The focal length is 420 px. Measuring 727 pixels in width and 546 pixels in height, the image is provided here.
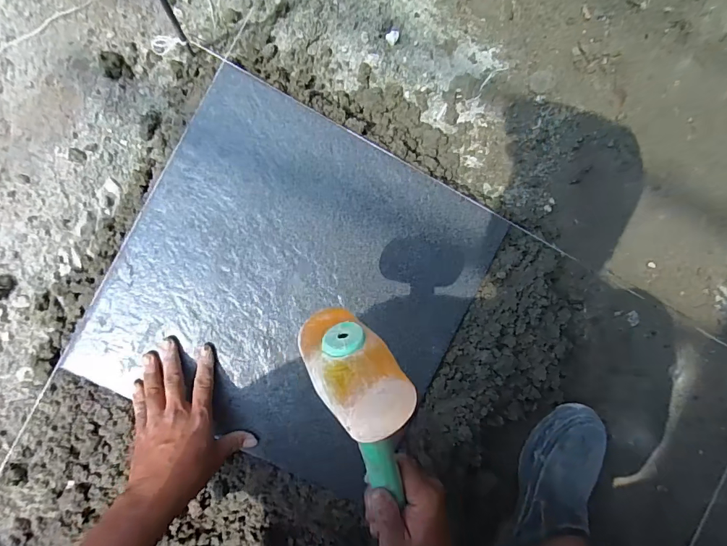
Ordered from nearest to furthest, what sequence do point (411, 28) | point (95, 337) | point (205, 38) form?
1. point (95, 337)
2. point (205, 38)
3. point (411, 28)

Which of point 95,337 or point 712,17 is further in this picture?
point 712,17

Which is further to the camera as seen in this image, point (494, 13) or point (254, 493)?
point (494, 13)

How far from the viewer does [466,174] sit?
58.6cm

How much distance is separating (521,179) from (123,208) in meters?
0.531

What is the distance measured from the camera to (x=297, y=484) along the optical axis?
1.673ft

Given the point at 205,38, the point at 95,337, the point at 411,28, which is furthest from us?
the point at 411,28

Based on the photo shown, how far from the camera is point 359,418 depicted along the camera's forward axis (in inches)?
9.72

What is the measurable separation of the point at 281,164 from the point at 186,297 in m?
0.192

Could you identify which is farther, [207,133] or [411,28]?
[411,28]

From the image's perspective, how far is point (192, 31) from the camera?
531mm

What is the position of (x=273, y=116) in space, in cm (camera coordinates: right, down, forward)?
(-10.8, -18.8, 50.0)

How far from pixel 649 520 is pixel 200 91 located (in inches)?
32.95

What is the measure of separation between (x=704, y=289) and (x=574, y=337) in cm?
21.4

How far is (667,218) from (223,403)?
26.09 inches

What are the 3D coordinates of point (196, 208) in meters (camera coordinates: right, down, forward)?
(-0.195, -0.075, 0.487)

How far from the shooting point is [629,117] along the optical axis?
2.029 ft

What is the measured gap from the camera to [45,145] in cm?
51.4

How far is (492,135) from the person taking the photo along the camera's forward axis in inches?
23.38

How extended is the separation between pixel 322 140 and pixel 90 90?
29.4cm

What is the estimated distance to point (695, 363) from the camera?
59.7 cm

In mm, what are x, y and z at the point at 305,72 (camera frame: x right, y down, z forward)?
(-75, -261, 542)

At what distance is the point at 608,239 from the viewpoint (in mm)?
609
